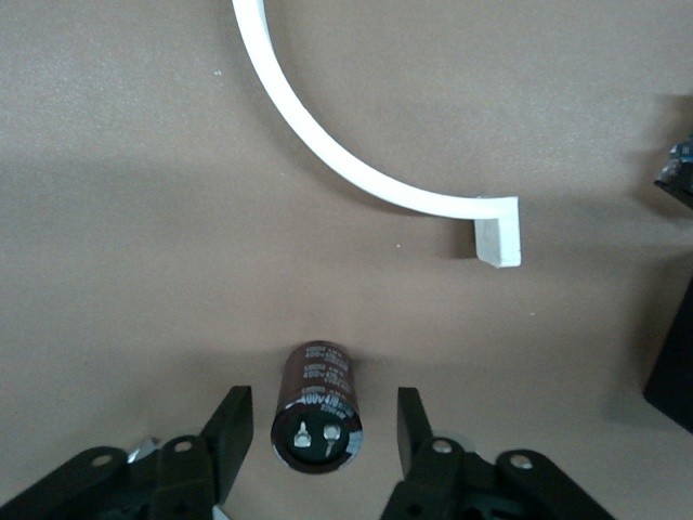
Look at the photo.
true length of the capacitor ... 5.2 cm
